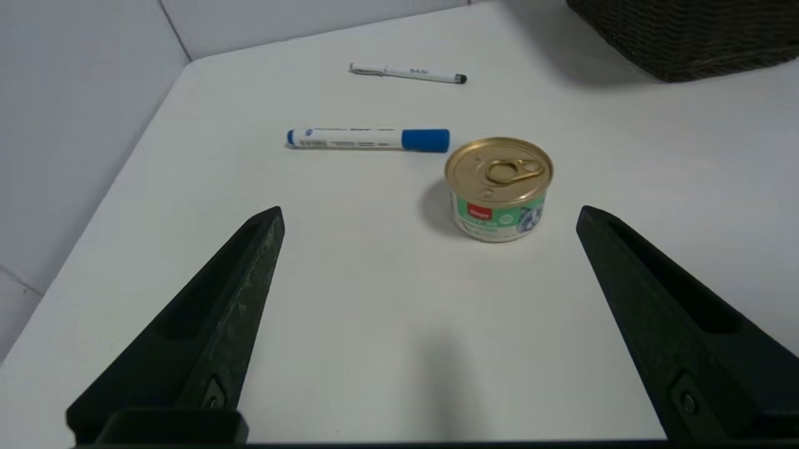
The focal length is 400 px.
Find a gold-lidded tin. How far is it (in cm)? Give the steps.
Position in the image: (499, 186)
Edges: (492, 138), (513, 239)
Span in the image = sqrt((513 - 492)**2 + (239 - 138)**2) = 103 px
Physical span ~ 6.8 cm
Depth = focal length * physical span / span in the image = 400 * 6.8 / 103 = 26.4 cm
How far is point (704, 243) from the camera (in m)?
0.233
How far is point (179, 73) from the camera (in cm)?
52.7
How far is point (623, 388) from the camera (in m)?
0.187
